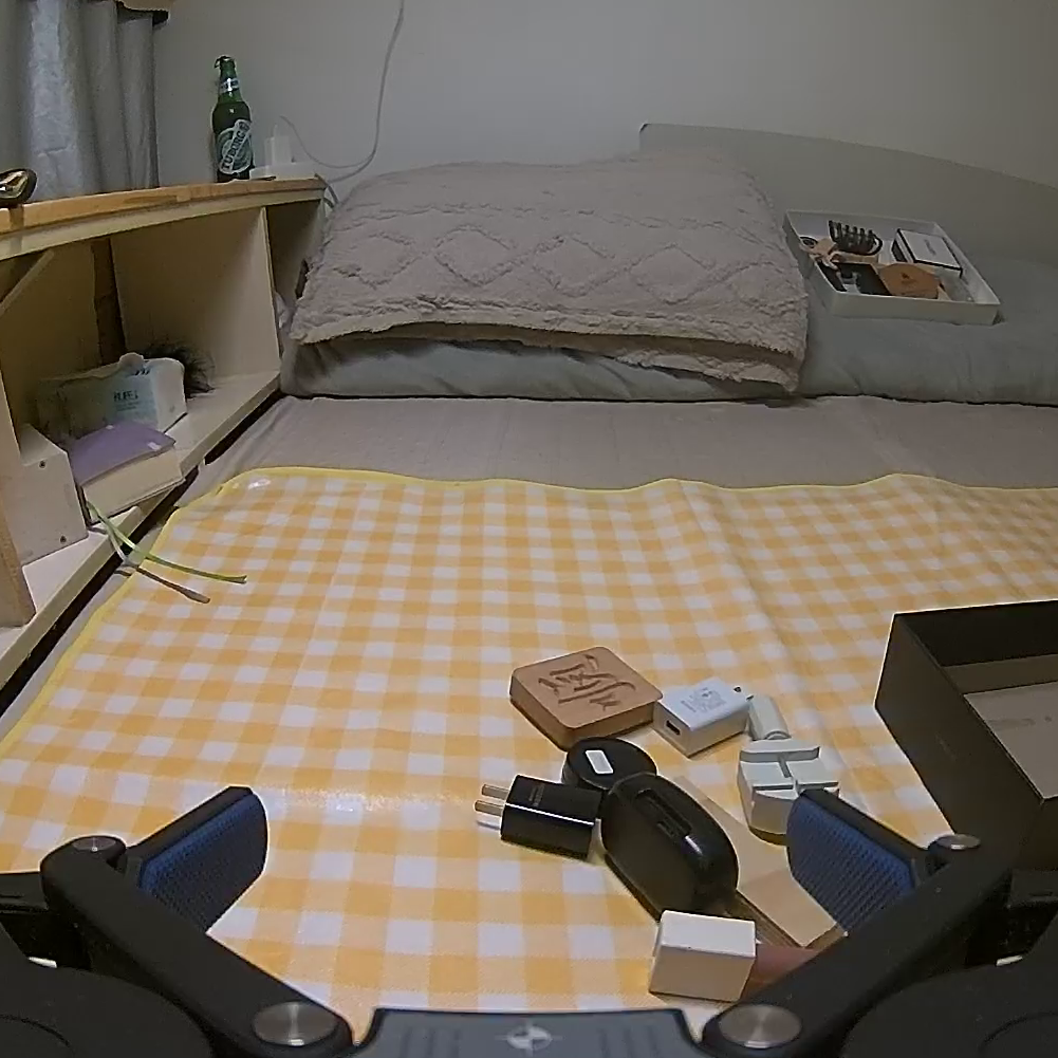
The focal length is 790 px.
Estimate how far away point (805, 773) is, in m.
0.395
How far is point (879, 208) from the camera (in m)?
1.215
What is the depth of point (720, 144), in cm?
118.7
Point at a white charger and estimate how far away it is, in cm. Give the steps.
Location: (701, 715)
Endpoints: (659, 733), (746, 692)
Span in the image = sqrt((746 - 659)^2 + (733 - 692)^2) = 96 px
Real span: about 5.8 cm
Depth = focal length * real span / span in the image = 790 * 5.8 / 96 = 47.7 cm
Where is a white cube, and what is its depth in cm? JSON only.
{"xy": [701, 958], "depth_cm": 28.6}
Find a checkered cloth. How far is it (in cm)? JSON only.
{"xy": [344, 681], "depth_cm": 48.9}
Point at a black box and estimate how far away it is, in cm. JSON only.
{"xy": [1054, 728], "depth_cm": 42.8}
